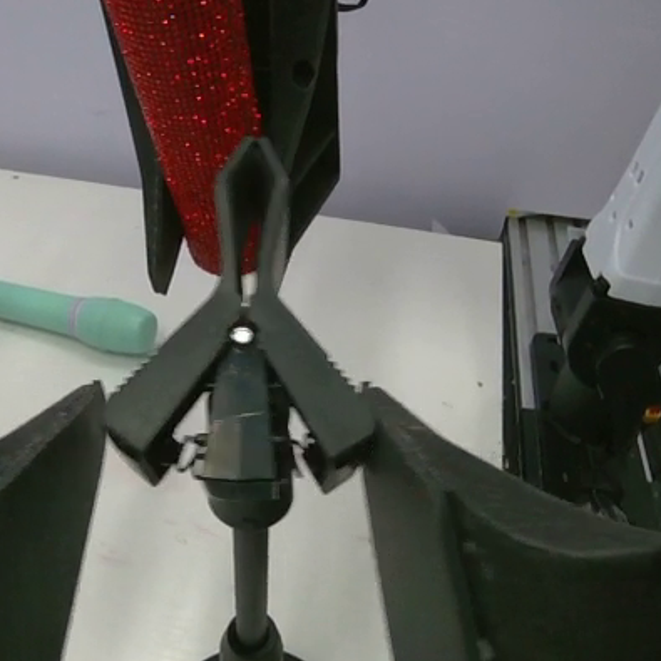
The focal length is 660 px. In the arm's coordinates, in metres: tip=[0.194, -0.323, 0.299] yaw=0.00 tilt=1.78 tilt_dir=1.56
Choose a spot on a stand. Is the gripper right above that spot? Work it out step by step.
Stand: pixel (245, 352)
Spot straight below the gripper: (230, 405)
Gap right in the picture ~ 0.004 m
Gap up in the picture ~ -0.003 m
Picture right, in the arm's axes = (cos(yaw), sin(yaw)) = (cos(0.00), sin(0.00)) = (1.000, 0.000)
Picture up, in the arm's axes = (-sin(yaw), cos(yaw)) = (0.000, 1.000)
Move = gap right * picture right + gap up * picture up = 0.004 * (1.000, 0.000) + (-0.003) * (0.000, 1.000) = (0.004, -0.003) m
Goal = tip + move = (0.194, -0.323) + (0.004, -0.003) = (0.198, -0.326) m
Length of the move = sqrt(0.004**2 + (-0.003)**2) = 0.005 m
Lined up (within 0.02 m)? 0.005 < 0.02, so yes
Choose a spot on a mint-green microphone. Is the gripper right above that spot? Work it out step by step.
Mint-green microphone: pixel (107, 323)
Spot straight below the gripper: (230, 405)
Gap right in the picture ~ -0.122 m
Gap up in the picture ~ 0.321 m
Picture right, in the arm's axes = (cos(yaw), sin(yaw)) = (cos(0.00), sin(0.00)) = (1.000, 0.000)
Picture up, in the arm's axes = (-sin(yaw), cos(yaw)) = (0.000, 1.000)
Move = gap right * picture right + gap up * picture up = -0.122 * (1.000, 0.000) + 0.321 * (0.000, 1.000) = (-0.122, 0.321) m
Goal = tip + move = (0.194, -0.323) + (-0.122, 0.321) = (0.072, -0.002) m
Length of the move = sqrt((-0.122)**2 + 0.321**2) = 0.343 m
Lined up (within 0.02 m)? 0.343 >= 0.02, so no
